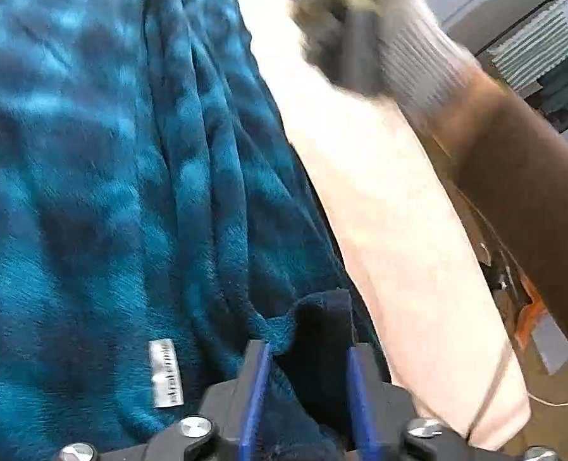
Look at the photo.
The scene depth at the small grey label @ <165, 372> is 16 centimetres.
The scene depth at the blue checked fleece garment @ <53, 210> is 16 centimetres.
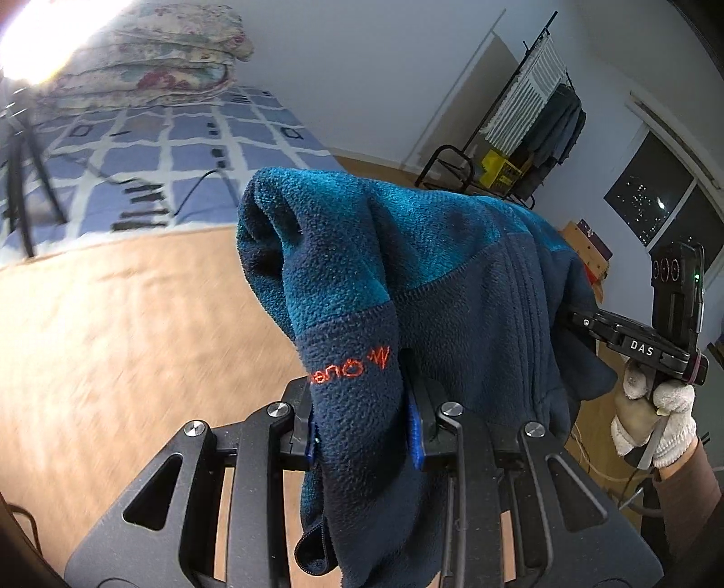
The scene depth at the navy-and-teal fleece jacket @ <407, 272> is 11 centimetres.
The scene depth at the spot at pixel <289, 175> is 8 centimetres.
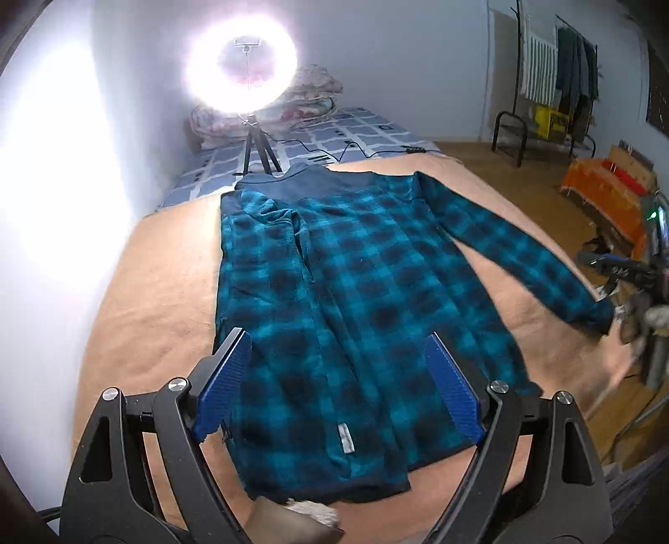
The scene depth at the spot at pixel <186, 159> is 96 centimetres.
The scene depth at the tripod @ <254, 132> is 62 centimetres.
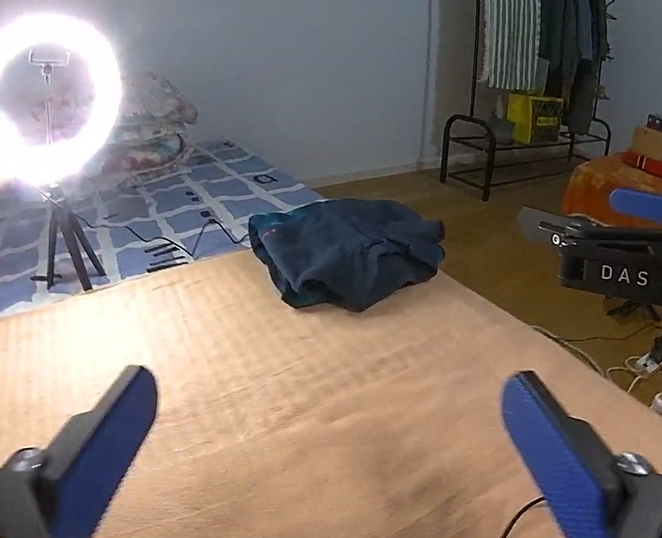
The scene depth at the tan blanket @ <256, 438> is 45 centimetres.
The scene depth at the spot at pixel <499, 218> is 193 centimetres.
